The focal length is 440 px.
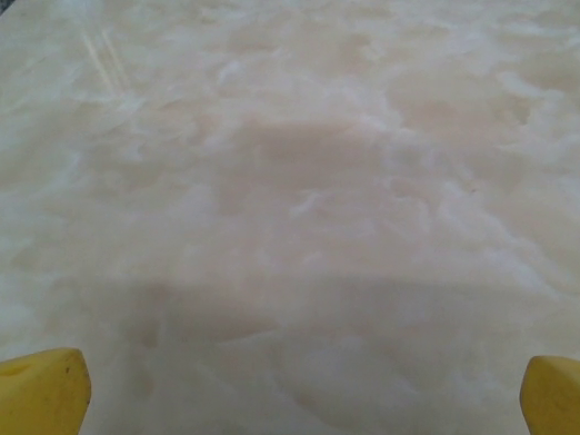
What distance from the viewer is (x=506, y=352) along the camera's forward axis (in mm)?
148

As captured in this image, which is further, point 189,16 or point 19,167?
point 189,16

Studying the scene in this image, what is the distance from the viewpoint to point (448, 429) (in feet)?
0.44

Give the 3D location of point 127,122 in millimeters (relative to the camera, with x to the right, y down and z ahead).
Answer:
(-84, -49, 229)

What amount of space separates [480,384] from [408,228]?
64mm

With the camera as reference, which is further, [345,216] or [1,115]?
[1,115]

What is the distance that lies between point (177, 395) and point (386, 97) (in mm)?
172

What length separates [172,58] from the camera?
0.26m

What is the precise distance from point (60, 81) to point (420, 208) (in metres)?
0.21

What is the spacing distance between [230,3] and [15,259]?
209mm

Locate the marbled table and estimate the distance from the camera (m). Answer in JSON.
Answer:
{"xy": [309, 167], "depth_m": 0.203}

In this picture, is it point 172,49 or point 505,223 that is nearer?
point 505,223

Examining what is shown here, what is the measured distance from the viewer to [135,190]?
0.660 feet

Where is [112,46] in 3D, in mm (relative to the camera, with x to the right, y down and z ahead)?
(-110, -106, 271)

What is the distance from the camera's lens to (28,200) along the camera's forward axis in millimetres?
202

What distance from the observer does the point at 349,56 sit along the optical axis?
251 mm

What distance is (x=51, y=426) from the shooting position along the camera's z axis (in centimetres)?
8.3

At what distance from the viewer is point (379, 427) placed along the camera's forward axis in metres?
0.14
